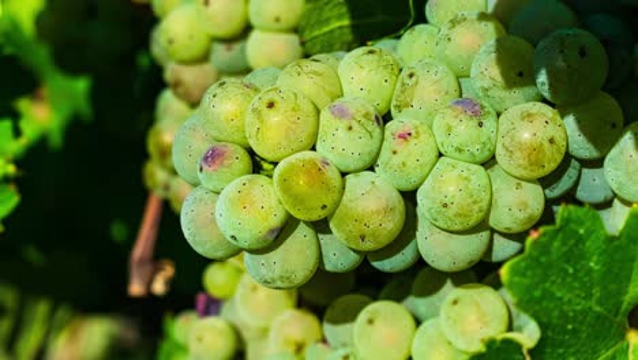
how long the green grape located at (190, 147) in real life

1.3cm

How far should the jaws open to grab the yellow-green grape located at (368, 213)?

1.3cm

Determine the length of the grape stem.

2.4cm

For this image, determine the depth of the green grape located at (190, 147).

27.5cm

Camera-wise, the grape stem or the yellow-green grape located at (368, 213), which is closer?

the yellow-green grape

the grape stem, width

0.4cm

